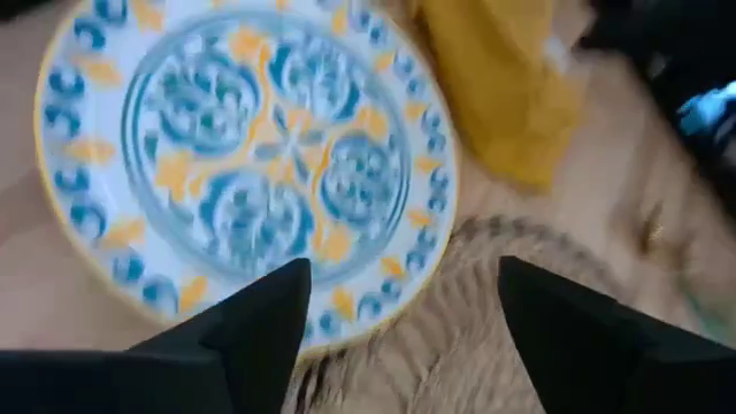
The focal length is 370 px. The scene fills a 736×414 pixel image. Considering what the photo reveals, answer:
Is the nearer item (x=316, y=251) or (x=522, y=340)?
(x=522, y=340)

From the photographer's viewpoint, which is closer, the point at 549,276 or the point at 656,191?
the point at 549,276

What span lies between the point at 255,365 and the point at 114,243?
0.359 feet

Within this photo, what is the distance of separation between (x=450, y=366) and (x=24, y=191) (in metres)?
0.22

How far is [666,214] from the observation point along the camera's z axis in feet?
1.42

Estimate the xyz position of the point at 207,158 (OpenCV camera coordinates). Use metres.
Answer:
(-0.076, -0.025, 0.174)

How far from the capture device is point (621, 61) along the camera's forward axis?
0.46 meters

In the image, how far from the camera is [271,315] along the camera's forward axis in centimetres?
7.6

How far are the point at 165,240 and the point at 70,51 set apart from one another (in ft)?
0.28

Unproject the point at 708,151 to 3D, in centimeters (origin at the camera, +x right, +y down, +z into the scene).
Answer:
(43.8, -7.7, 47.7)

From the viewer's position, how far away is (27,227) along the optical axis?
0.475 ft

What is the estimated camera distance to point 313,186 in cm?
19.8

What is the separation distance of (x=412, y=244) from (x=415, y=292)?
0.03 meters

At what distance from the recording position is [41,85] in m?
0.14

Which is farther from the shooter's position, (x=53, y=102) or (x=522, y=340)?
(x=53, y=102)

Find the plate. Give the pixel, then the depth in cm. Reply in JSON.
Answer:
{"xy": [247, 162], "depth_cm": 18.3}

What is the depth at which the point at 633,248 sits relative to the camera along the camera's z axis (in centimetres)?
37.7

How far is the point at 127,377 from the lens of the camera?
37mm
